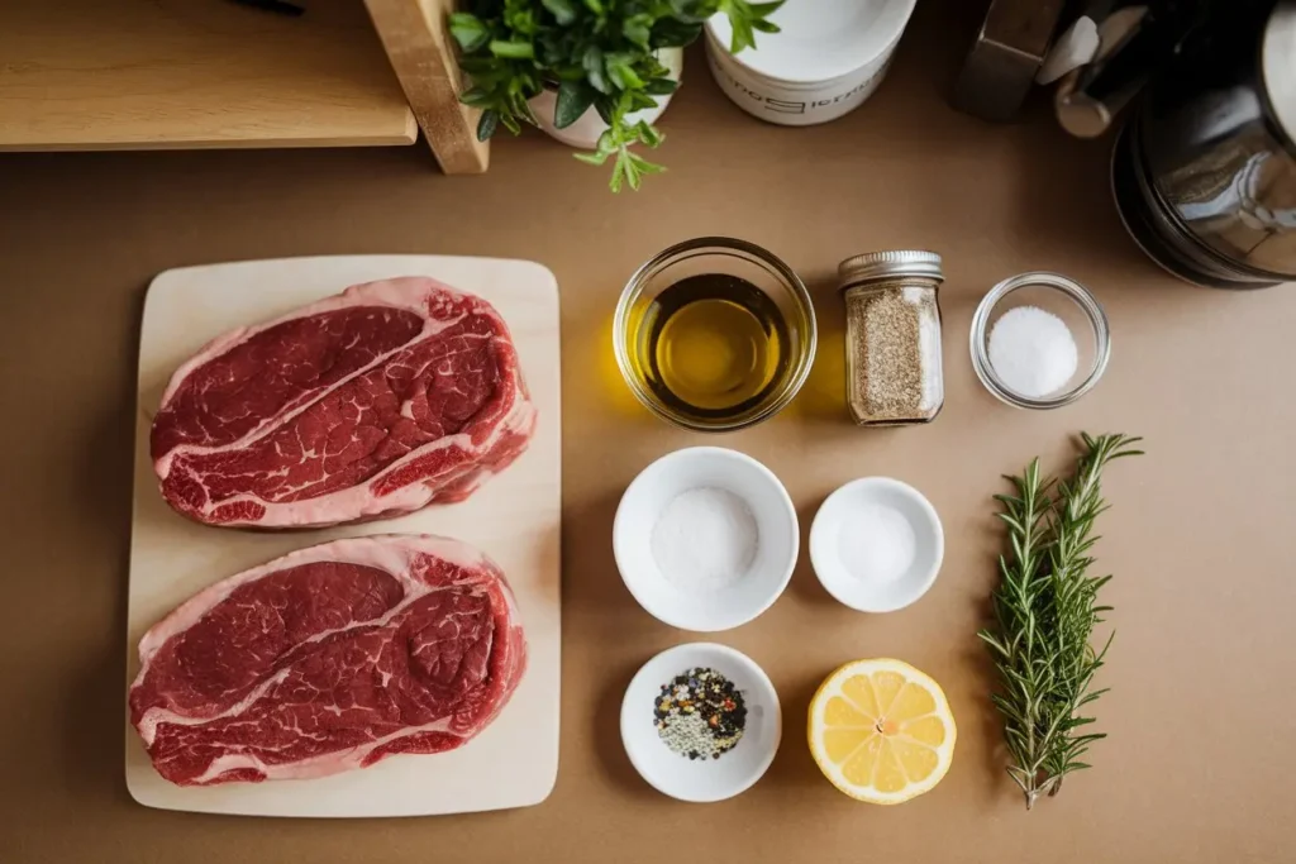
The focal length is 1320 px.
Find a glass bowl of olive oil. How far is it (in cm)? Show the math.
Position in the image: (714, 333)
Edges: (613, 333), (813, 333)
Span in pixels = 813 - 613 = 200 px
Actual span ≈ 11.8 cm
Depth = focal length × actual span / span in pixels = 1320 × 11.8 / 200 = 77.9 cm
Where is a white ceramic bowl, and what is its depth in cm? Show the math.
Position in the image: (703, 477)
Edges: (616, 516), (796, 561)
Span in pixels = √((796 - 616)² + (561 - 516)²) = 186 px
Actual span ≈ 10.6 cm
Depth = focal length × actual span / span in pixels = 1320 × 10.6 / 186 = 75.2 cm
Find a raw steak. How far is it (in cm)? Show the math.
Position in the image: (328, 663)
Edges: (133, 714), (515, 612)
Span in pixels = √((515 - 133)² + (714 - 612)²) = 395 px
Actual span ≈ 22.3 cm
Depth = focal length × actual span / span in pixels = 1320 × 22.3 / 395 = 74.5 cm
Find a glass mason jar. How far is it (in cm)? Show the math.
Position in the image: (894, 337)
Edges: (891, 252), (896, 425)
Span in pixels = √((896 - 891)² + (425 - 252)²) = 173 px
Actual span ≈ 9.9 cm
Depth = focal length × actual span / span in pixels = 1320 × 9.9 / 173 = 75.5 cm
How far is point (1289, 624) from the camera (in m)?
0.78
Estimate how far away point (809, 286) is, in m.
0.80
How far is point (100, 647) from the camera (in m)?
0.79
